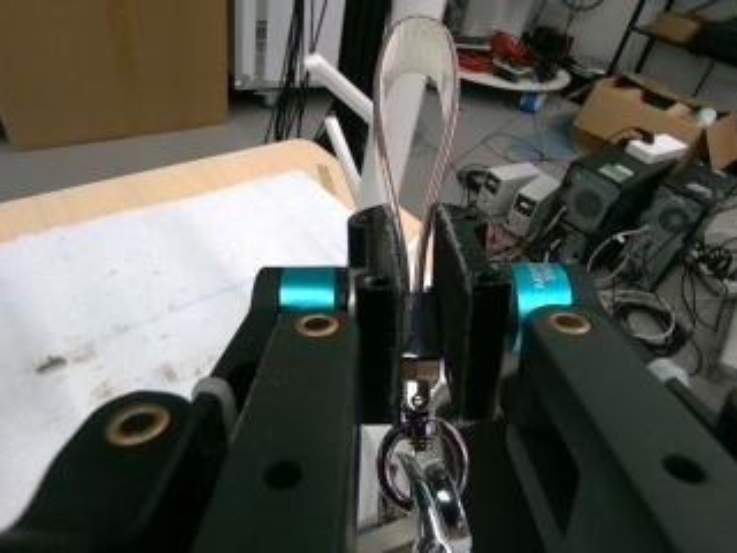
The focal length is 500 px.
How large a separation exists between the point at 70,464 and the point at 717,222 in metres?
2.294

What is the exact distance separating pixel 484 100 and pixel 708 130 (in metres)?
1.070

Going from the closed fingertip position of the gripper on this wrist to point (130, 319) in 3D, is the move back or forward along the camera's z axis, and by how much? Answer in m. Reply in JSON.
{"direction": "forward", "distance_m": 0.243}

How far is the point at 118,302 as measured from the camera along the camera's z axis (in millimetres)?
364

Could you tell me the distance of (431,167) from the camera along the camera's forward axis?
2.014 meters

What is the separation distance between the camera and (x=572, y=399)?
6.1 centimetres

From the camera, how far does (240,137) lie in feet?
6.589

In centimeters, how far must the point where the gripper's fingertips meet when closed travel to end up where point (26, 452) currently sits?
26.9

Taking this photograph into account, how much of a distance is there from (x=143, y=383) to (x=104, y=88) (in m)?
1.721

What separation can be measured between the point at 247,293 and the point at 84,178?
1.518 meters

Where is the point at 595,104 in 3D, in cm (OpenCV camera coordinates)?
(101.1, -76.5, 220.9)

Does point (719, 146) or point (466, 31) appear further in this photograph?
point (466, 31)

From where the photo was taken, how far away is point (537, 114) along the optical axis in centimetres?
262.8

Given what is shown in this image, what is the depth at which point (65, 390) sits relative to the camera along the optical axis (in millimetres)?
305

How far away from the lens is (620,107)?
2133mm

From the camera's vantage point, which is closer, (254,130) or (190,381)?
(190,381)

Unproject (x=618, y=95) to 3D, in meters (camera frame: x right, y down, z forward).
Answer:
(1.080, -0.782, 2.139)

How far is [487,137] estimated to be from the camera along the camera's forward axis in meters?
2.310

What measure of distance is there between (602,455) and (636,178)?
4.987 ft

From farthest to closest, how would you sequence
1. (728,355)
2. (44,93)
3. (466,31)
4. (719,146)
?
(466,31)
(719,146)
(44,93)
(728,355)

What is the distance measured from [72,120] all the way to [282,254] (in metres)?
1.654

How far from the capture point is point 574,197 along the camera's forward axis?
4.670 ft

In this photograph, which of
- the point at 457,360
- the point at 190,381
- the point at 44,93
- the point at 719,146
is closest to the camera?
the point at 457,360

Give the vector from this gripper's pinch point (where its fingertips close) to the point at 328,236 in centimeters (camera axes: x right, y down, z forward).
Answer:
(-4.7, -4.4, 35.3)

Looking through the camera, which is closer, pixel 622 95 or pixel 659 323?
pixel 659 323

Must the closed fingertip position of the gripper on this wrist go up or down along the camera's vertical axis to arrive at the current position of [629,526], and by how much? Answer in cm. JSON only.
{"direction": "down", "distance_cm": 1.8}

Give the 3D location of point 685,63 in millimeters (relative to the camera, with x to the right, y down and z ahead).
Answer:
(1647, -1109, 2566)
